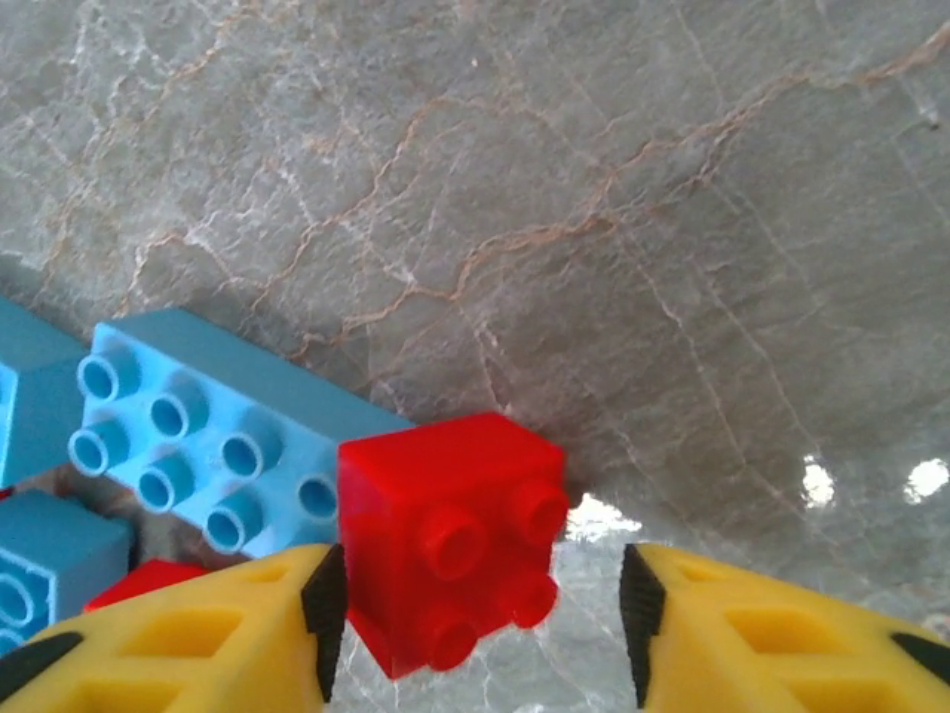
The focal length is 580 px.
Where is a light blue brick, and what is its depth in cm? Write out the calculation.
Pixel: (208, 431)
Opposite edges: (184, 518), (266, 351)
Span in pixels = √((266 − 184)² + (518 − 351)²) = 186 px
True span ≈ 3.6 cm
Distance from the camera = focal length × true span / span in pixels = 580 × 3.6 / 186 = 11.2 cm
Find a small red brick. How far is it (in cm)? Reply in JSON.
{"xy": [446, 535], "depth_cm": 7.9}
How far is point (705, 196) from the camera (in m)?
0.09
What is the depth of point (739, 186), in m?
0.09
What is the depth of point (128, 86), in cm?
11.7
